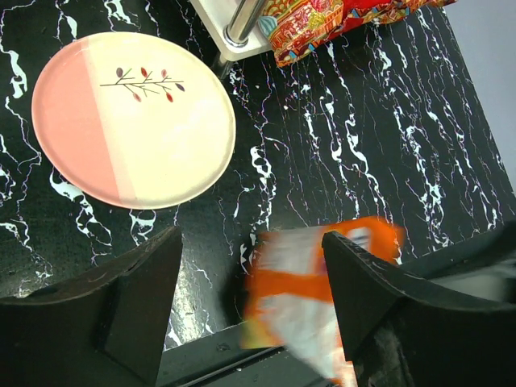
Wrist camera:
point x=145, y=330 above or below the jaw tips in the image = below
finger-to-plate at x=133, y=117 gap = 25.9 cm
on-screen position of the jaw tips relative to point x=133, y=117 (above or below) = below
